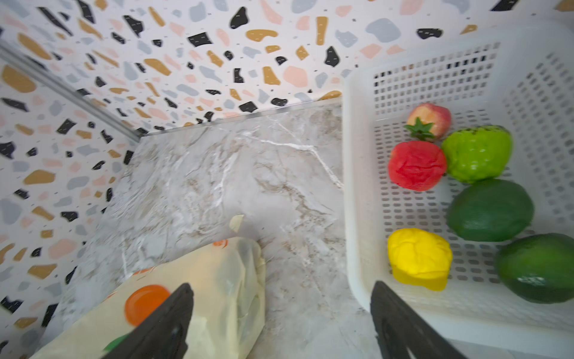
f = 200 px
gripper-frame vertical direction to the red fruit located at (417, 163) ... down
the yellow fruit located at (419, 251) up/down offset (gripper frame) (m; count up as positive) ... -0.090
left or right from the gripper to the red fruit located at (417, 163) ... right
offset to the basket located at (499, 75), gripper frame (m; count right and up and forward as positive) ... 0.332, 0.080, 0.271
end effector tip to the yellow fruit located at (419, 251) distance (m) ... 0.216
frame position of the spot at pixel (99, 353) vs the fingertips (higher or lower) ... lower
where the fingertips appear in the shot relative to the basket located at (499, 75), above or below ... below
